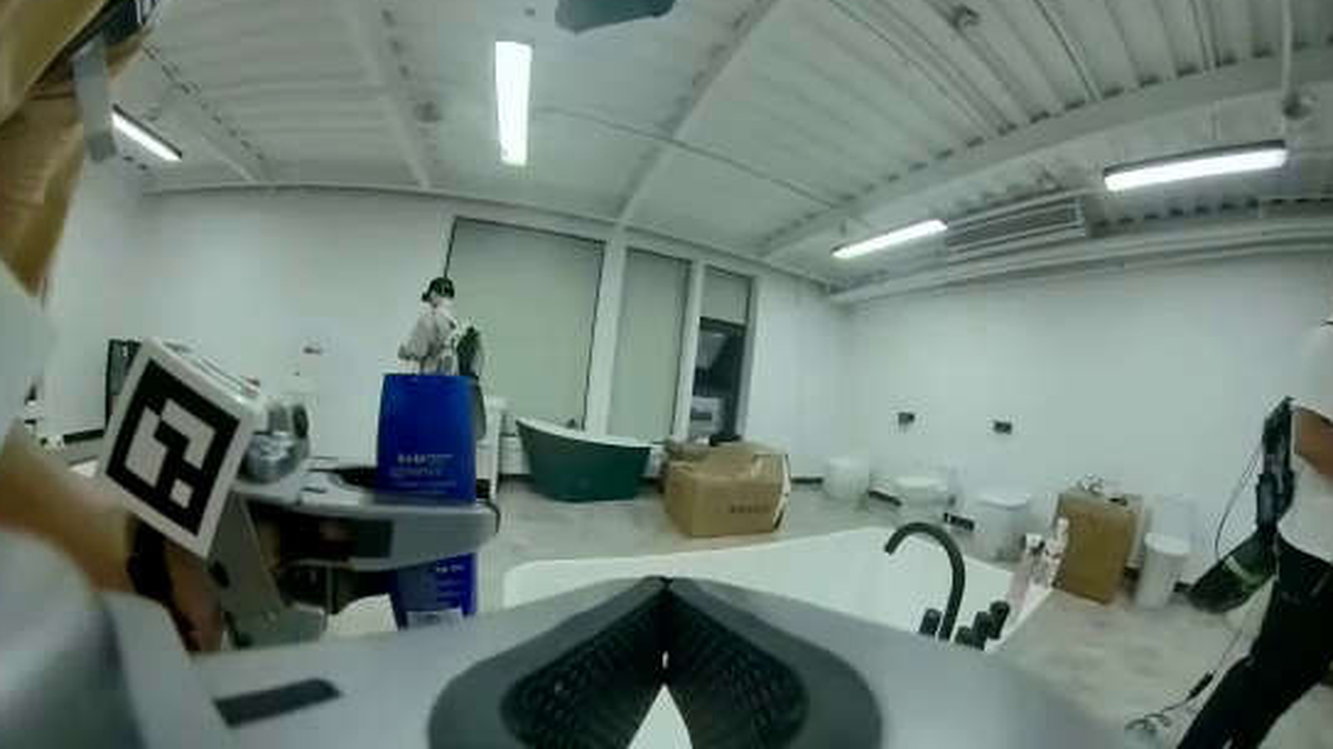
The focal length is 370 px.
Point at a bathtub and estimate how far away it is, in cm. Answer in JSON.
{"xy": [578, 465], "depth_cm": 302.8}
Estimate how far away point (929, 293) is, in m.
3.595
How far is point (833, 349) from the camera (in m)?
4.687
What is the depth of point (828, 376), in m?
4.677
